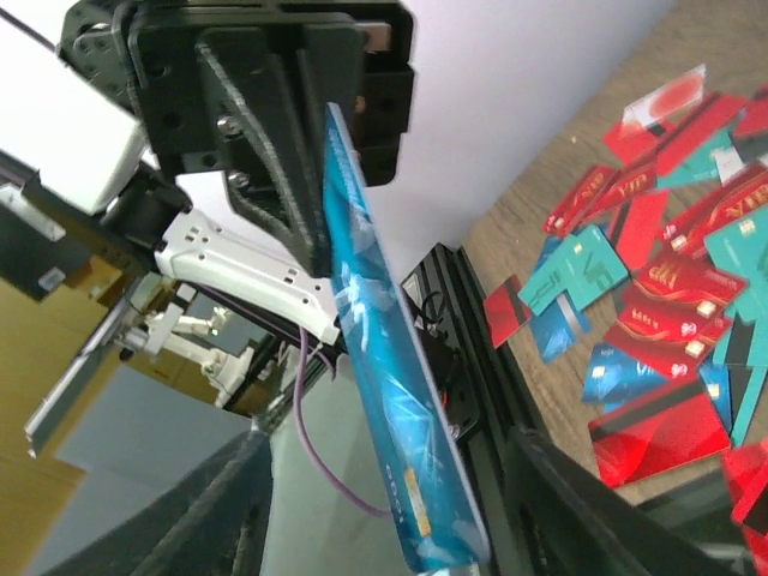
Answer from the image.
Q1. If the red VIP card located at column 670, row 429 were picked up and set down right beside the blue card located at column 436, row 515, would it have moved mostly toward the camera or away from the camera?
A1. Toward the camera

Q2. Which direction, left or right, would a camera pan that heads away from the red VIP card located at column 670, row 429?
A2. Left

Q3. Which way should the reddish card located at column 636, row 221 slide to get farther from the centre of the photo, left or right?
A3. Right

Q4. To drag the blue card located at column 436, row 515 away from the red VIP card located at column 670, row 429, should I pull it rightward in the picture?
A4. No

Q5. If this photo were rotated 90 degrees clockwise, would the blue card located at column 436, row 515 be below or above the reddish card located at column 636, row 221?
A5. Above

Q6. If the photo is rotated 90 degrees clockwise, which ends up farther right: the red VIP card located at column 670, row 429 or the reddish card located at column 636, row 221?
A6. The reddish card

